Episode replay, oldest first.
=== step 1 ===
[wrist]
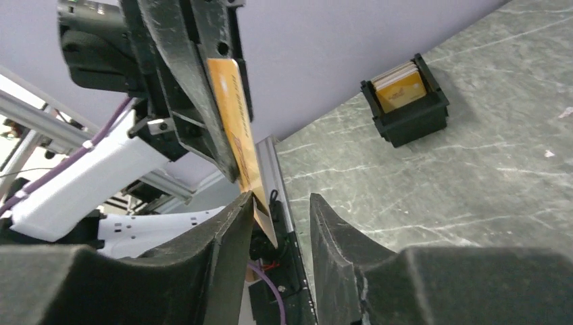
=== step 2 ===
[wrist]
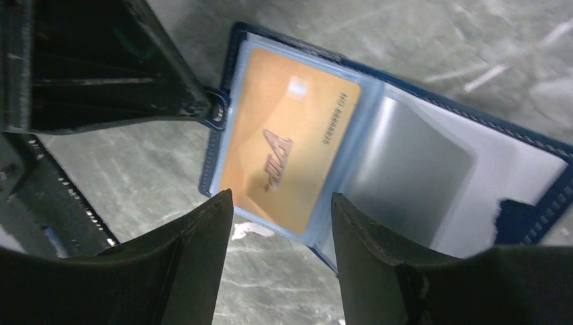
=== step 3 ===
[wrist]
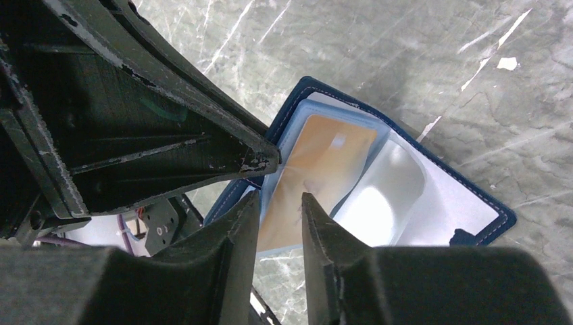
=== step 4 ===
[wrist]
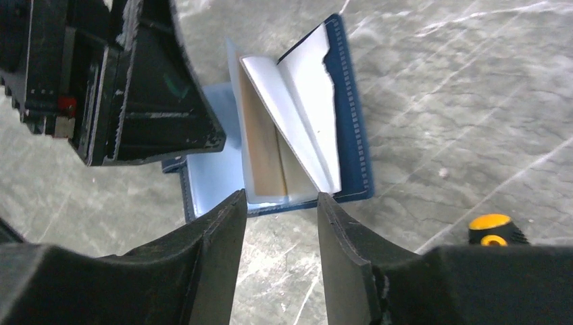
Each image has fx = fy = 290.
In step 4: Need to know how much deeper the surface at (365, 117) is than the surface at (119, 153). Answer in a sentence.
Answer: Seen from the camera, the surface at (365, 117) lies further off than the surface at (119, 153) by about 7.4 cm.
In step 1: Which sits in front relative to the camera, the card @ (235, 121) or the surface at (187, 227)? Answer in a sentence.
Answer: Between the card @ (235, 121) and the surface at (187, 227), the one closer to the camera is the card @ (235, 121).
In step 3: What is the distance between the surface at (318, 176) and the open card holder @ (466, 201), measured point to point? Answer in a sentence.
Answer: A straight line from the surface at (318, 176) to the open card holder @ (466, 201) would be 8.0 cm long.
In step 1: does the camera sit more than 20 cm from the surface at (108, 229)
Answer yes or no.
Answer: Yes
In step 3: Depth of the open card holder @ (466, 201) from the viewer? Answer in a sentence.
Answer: Along the camera's viewing axis, the open card holder @ (466, 201) is 15.6 cm out.
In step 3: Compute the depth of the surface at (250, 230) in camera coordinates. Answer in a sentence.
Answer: Judging by eye, the surface at (250, 230) is 11.3 cm from the camera.
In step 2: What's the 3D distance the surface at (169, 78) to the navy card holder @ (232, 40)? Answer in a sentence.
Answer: The surface at (169, 78) and the navy card holder @ (232, 40) sit about 4.0 cm from each other.
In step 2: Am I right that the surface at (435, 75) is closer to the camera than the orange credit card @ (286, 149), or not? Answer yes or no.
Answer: Yes
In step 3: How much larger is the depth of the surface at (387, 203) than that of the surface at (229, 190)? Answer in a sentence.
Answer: From the viewpoint, the surface at (387, 203) is farther than the surface at (229, 190) by approximately 3.5 cm.
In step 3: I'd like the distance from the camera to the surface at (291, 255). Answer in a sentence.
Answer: Relative to the camera, the surface at (291, 255) sits at a depth of 24.2 cm.
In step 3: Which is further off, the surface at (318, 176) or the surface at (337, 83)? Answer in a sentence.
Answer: Of the surface at (318, 176) and the surface at (337, 83), the more distant from the viewpoint is the surface at (337, 83).
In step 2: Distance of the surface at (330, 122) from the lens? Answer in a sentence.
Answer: The estimated depth of the surface at (330, 122) from the camera is 13.6 cm.
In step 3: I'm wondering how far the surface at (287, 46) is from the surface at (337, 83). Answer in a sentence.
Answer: Measured point to point, the surface at (337, 83) and the surface at (287, 46) are 5.1 cm apart.
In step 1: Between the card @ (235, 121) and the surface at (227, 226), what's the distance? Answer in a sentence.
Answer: Going straight from the card @ (235, 121) to the surface at (227, 226) covers 7.0 cm.
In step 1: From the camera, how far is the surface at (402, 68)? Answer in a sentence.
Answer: The distance between the lens and the surface at (402, 68) is 59.1 cm.
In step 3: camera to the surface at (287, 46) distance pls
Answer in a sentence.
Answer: Relative to the camera, the surface at (287, 46) sits at a depth of 21.5 cm.
